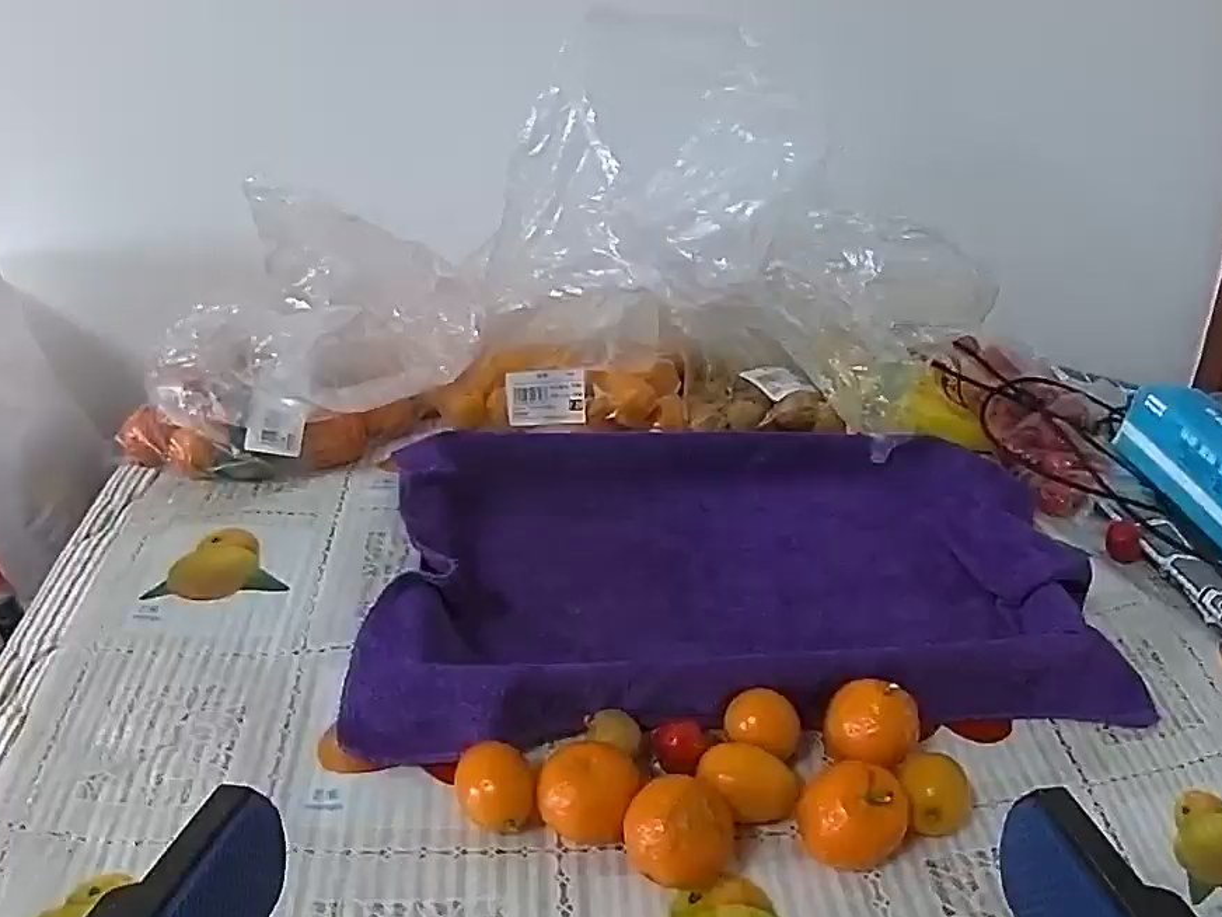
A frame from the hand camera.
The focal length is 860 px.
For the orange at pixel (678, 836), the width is 1.7 inches.
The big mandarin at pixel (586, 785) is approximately 1.4 inches in width.
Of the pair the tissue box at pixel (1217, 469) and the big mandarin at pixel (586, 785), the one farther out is the tissue box.
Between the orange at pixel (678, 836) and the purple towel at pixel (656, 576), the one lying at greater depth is the purple towel.
